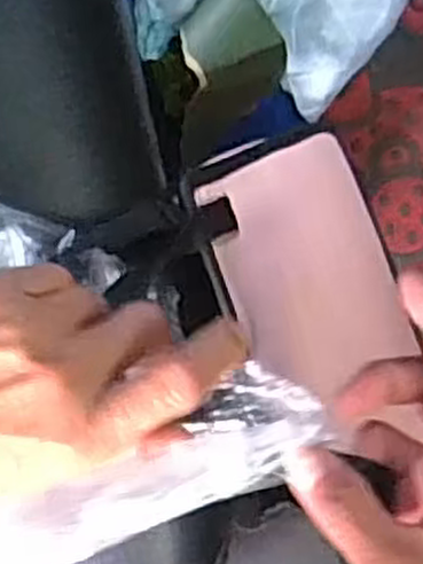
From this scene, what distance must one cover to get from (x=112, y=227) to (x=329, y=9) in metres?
0.355

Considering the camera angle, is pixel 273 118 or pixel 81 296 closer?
pixel 81 296

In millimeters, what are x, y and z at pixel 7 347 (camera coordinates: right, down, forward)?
(-75, 24, 327)

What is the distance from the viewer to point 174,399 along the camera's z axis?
329mm

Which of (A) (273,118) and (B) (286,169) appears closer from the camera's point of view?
(B) (286,169)

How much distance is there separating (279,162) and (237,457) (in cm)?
26.3

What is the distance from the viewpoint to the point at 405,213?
0.862 meters

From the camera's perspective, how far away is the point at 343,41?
2.412 ft

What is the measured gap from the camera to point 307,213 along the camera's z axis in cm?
59.9

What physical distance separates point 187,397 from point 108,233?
152 millimetres

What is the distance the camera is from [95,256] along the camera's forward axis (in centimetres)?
44.7

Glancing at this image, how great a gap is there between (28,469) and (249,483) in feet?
0.308

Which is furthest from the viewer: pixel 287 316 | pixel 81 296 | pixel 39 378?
pixel 287 316

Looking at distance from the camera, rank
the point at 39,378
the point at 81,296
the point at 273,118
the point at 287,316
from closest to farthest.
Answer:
the point at 39,378
the point at 81,296
the point at 287,316
the point at 273,118

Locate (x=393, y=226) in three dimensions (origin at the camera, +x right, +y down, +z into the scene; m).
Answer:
(0.169, -0.051, 0.863)

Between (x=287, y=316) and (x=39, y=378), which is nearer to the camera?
(x=39, y=378)

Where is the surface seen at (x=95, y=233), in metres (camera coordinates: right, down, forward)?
(-0.059, -0.024, 0.455)

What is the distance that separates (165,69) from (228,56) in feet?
0.276

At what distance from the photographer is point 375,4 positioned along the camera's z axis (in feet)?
2.408

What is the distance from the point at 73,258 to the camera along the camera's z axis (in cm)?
43.9

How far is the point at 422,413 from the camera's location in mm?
398

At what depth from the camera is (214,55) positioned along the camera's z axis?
2.221ft

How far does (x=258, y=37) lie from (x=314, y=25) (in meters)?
0.069
